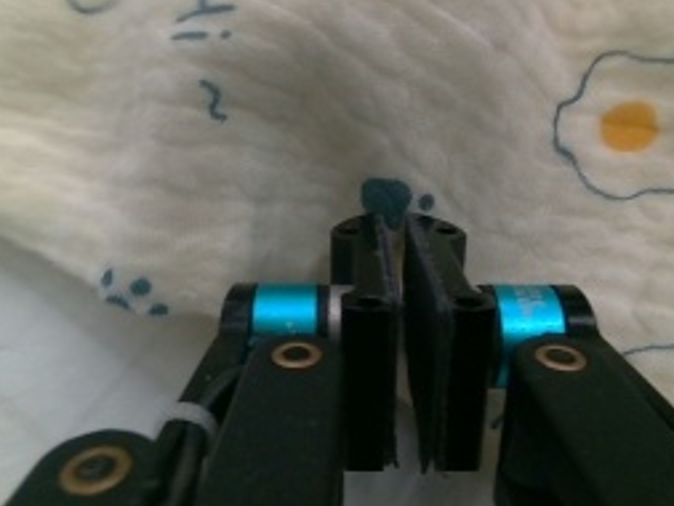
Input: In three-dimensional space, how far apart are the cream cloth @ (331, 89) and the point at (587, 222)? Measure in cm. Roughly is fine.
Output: 6 cm
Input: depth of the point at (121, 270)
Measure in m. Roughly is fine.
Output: 0.10 m
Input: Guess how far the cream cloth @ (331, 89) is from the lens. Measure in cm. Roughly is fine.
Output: 11 cm
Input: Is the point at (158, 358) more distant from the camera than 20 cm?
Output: No
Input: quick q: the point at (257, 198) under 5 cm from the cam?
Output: No
